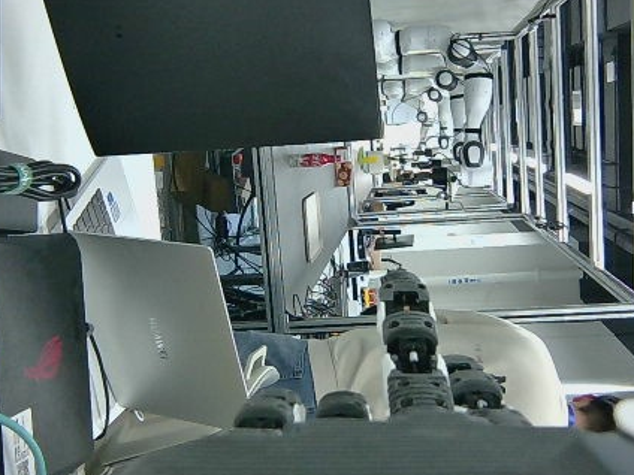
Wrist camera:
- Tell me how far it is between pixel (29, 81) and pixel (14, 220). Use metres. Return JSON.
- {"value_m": 0.16}
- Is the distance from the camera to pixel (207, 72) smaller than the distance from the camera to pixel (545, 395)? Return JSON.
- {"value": true}
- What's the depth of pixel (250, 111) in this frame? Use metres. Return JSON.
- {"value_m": 0.70}
